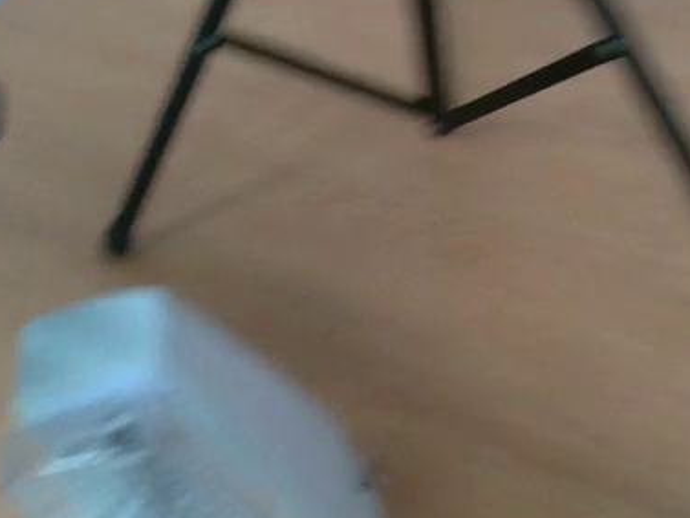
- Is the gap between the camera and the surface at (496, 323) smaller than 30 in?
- Yes.
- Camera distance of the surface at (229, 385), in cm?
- It's roughly 21 cm from the lens.
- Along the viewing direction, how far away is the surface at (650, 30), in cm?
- Around 52 cm.
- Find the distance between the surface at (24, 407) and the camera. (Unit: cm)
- About 17 cm from the camera.
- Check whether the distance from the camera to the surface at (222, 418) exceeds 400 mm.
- No.
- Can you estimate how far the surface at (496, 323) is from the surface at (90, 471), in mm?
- I'd say 257 mm.
